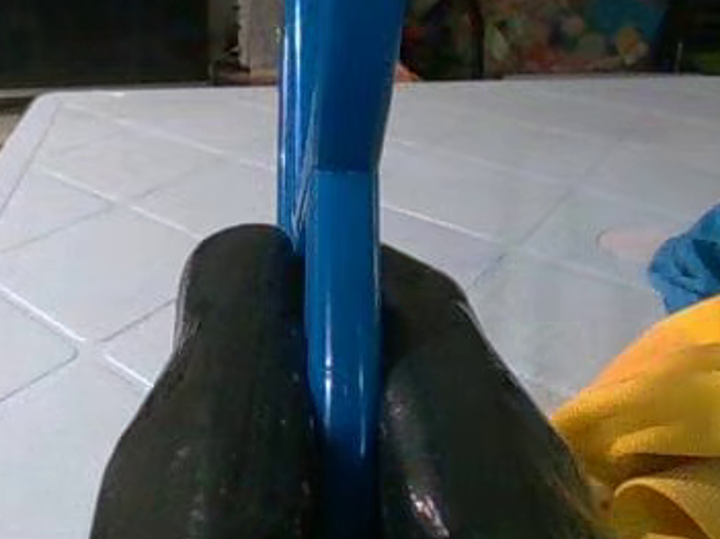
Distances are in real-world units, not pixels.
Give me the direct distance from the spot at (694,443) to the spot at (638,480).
Close to 1.5 cm.
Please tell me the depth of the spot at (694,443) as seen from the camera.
The depth is 20.7 cm.
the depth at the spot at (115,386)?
About 32.6 cm.
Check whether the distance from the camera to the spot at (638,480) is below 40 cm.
yes
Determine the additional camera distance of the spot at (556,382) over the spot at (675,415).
Looks like 14.6 cm.
